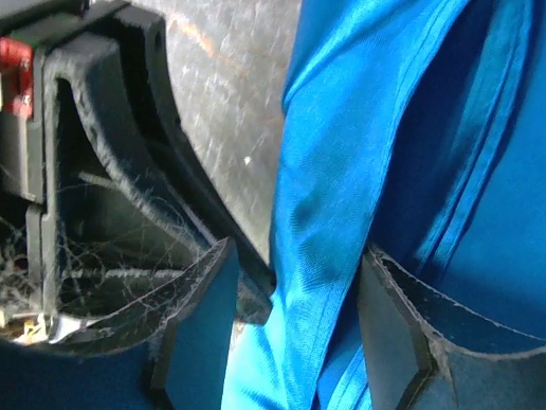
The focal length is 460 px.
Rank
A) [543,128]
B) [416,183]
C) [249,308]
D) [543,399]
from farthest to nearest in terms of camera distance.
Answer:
[249,308]
[416,183]
[543,128]
[543,399]

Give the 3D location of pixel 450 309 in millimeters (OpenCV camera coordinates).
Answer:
(34, 20, 86)

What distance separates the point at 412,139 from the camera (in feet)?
0.409

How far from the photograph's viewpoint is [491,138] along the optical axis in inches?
4.37

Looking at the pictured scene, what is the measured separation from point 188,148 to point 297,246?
0.195 ft

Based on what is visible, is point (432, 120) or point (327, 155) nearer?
point (432, 120)

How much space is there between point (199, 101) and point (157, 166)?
0.137m

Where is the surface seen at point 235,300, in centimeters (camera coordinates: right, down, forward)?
(-1.1, 2.7, 13.3)

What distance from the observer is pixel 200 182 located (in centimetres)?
17.7

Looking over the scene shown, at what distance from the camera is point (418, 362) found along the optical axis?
2.56 inches

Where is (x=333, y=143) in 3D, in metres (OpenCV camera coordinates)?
(0.019, -0.019, 0.139)

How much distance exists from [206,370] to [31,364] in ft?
0.197

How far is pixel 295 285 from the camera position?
0.156 metres

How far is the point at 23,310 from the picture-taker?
0.164 metres

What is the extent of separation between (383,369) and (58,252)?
0.109 meters

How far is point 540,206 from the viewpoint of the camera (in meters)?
0.103

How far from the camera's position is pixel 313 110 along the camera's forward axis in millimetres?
144

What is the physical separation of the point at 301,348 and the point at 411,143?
0.080m

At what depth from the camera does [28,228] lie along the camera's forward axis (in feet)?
0.478

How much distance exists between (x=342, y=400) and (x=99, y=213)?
10.2 centimetres

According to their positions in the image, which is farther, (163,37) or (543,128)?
(163,37)

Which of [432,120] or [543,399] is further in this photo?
[432,120]

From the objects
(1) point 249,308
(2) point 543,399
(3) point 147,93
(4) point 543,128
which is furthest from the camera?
(1) point 249,308
